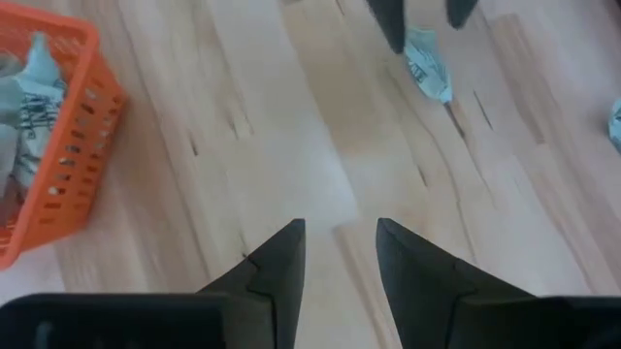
**Question:** between the bright orange plastic bin at pixel column 54, row 136 and point column 104, row 113 which is further from camera
**Answer:** Point column 104, row 113

**Question:** How far into the scene is point column 84, row 274, counting from the camera?
**Answer:** 18.0 centimeters

**Question:** Point column 359, row 181 closer than 10 centimeters to the lens?
**Answer:** No

**Question:** At what distance from the camera does point column 493, row 39 appear?
**Answer:** 21.2 centimeters

**Question:** How far away from the viewer does point column 194, row 243 sit?
**Answer:** 18.5 centimeters

